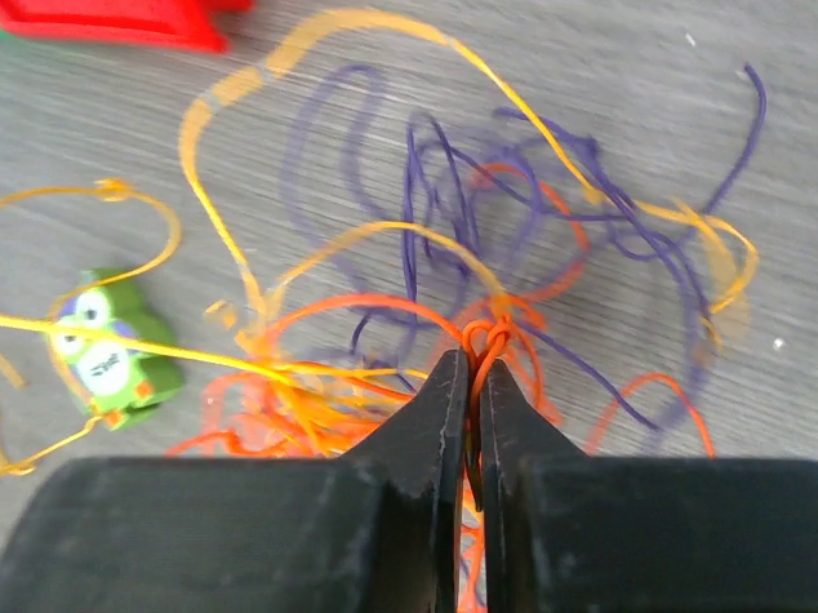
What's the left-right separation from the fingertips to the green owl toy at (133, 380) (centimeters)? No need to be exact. left 16 centimeters
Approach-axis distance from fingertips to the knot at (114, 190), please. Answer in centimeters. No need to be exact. 14 centimeters
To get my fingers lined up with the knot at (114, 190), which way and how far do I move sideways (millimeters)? left 184 millimeters
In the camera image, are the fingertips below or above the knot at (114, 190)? below
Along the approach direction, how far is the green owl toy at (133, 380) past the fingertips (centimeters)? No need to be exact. 6 centimeters
